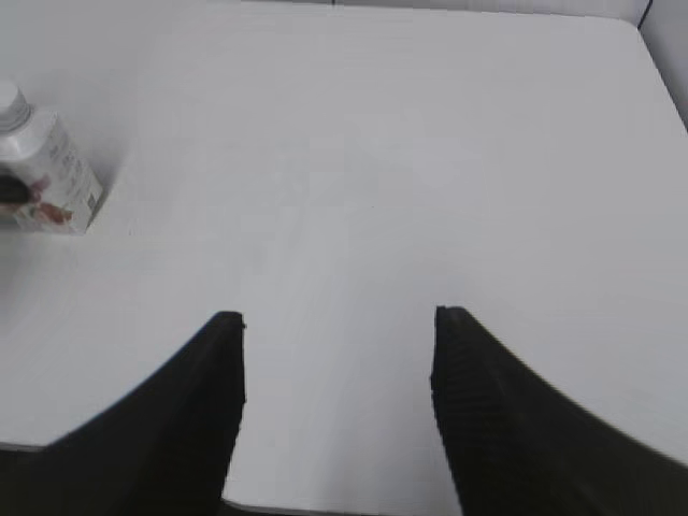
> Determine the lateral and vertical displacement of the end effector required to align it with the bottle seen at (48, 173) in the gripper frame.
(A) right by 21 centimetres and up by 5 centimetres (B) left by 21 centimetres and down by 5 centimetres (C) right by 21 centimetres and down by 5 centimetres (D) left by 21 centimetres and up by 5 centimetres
B
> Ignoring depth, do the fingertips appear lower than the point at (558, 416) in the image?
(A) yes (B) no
B
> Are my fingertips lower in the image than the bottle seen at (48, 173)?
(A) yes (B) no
A
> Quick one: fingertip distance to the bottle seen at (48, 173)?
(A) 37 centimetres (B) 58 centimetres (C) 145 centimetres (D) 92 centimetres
A
